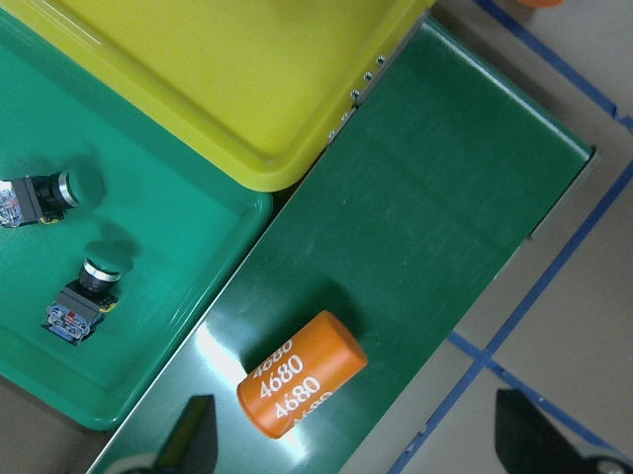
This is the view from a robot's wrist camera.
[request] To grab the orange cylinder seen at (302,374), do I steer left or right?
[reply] Left.
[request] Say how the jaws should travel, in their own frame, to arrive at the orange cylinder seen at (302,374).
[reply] Left 2.2 centimetres, down 4.1 centimetres and forward 11.9 centimetres.
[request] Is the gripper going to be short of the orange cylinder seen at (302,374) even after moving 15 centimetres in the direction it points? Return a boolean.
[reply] False
